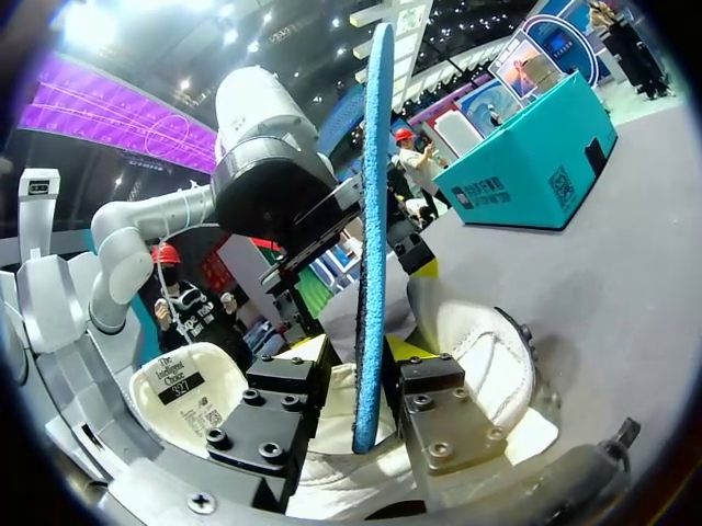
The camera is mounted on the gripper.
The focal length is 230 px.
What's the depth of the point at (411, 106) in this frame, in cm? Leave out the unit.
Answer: 692.7
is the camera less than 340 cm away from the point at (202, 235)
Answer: no
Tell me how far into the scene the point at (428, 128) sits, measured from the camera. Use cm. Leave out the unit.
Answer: 644.4
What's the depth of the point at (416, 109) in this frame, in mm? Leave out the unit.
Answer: 6904
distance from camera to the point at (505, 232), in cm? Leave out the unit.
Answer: 33.8
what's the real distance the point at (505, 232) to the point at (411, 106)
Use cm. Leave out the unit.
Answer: 852.6
